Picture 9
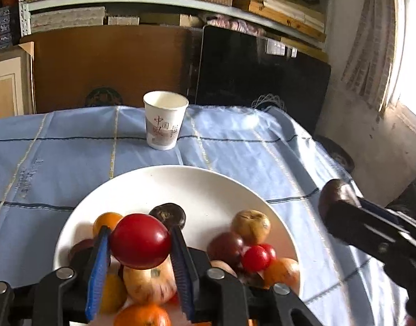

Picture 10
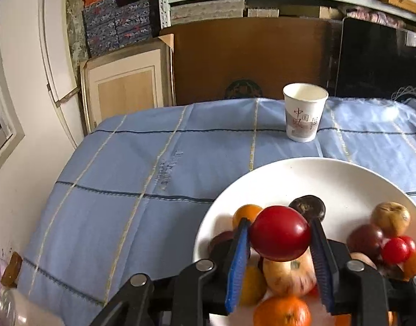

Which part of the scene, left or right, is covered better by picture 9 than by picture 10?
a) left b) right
b
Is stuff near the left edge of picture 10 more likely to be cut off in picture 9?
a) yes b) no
a
